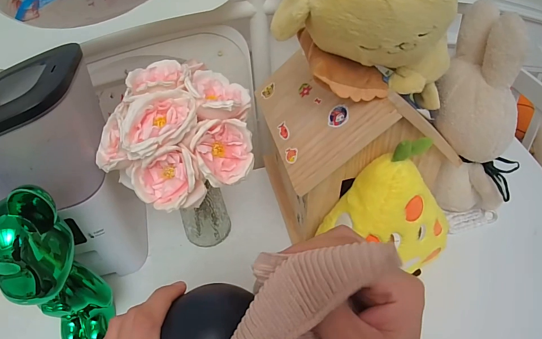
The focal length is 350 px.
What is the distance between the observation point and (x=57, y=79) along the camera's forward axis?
1.025ft

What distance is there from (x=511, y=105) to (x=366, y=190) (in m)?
0.246

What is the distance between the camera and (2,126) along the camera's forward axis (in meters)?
0.275

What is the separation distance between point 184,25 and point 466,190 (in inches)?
20.31

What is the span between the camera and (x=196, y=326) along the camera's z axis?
19.5 centimetres

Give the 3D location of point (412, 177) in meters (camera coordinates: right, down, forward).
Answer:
(0.156, 0.005, 0.364)

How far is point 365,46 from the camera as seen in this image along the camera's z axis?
301mm

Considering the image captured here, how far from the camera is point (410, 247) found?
395 millimetres

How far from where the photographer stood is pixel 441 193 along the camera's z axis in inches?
19.67

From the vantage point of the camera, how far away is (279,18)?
0.336 m

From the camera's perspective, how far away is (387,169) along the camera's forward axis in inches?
14.60

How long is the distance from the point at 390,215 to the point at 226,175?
18.7 cm

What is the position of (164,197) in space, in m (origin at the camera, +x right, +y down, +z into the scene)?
(-0.115, 0.028, 0.364)

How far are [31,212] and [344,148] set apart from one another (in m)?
0.338

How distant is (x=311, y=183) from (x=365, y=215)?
0.232ft

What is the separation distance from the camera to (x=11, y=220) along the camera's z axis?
0.909 feet

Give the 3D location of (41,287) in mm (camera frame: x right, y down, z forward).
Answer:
(-248, 118, 300)
